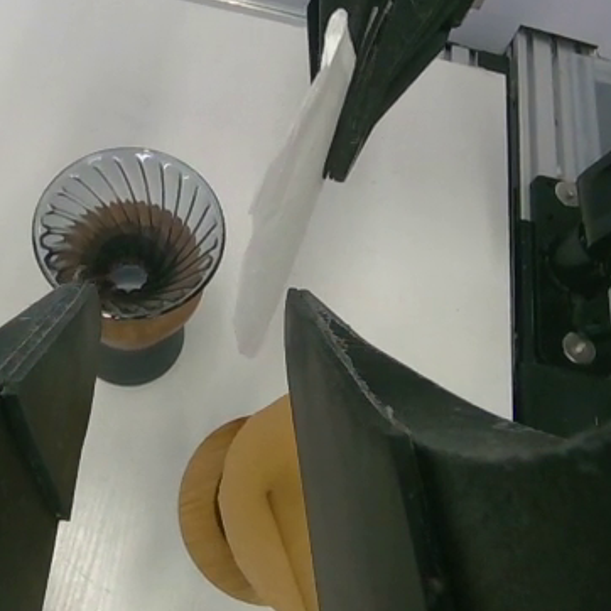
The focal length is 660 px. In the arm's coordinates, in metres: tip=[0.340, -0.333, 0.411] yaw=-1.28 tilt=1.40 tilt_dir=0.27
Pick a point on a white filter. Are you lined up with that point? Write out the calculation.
White filter: pixel (282, 203)
Where the gripper would land if lowered vertically: (151, 498)
Gap right in the image ≈ 0.029 m
Gap up in the image ≈ 0.041 m
Image right, in the arm's axes = (cos(yaw), sin(yaw)) = (cos(-1.28), sin(-1.28)) = (0.287, -0.958)
Image up, in the arm's axes = (-sin(yaw), cos(yaw)) = (0.958, 0.287)
Move = gap right × image right + gap up × image up = 0.029 × (0.287, -0.958) + 0.041 × (0.958, 0.287) = (0.048, -0.016) m
New position = tip + move = (0.340, -0.333) + (0.048, -0.016) = (0.388, -0.349) m
Length of the move = √(0.048² + (-0.016)²) = 0.051 m
Lined up (within 0.02 m)? 0.051 ≥ 0.02, so no
